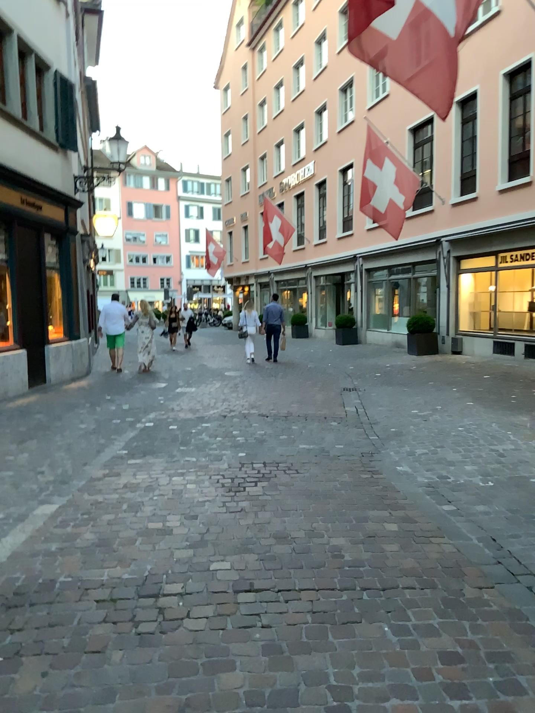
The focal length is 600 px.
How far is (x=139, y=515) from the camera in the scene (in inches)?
154

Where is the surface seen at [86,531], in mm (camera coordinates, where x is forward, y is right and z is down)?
(3652, -1105, 1125)

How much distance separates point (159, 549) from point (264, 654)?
123cm

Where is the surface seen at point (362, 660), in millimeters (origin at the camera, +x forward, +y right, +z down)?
(2264, 365, 1185)

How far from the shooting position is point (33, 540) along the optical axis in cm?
357

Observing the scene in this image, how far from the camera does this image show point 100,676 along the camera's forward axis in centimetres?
221

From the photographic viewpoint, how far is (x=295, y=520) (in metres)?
3.78

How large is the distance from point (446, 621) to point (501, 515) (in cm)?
150

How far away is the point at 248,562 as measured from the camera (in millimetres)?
3160

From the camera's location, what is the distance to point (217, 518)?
151 inches

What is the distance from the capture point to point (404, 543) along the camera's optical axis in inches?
134

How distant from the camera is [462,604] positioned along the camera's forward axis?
2697 millimetres

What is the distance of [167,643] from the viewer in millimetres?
2400

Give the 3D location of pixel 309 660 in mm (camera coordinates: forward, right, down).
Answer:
(2264, 163, 1185)
